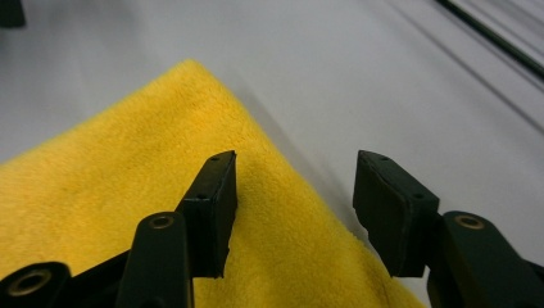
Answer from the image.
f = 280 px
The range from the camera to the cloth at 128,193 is 12.0 centimeters.
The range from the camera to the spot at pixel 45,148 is 13.8 centimeters.
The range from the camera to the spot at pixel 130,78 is 17.2 centimeters.
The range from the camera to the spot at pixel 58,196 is 12.1 centimeters.
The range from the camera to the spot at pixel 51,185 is 12.4 centimeters.
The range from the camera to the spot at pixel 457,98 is 14.3 centimeters.
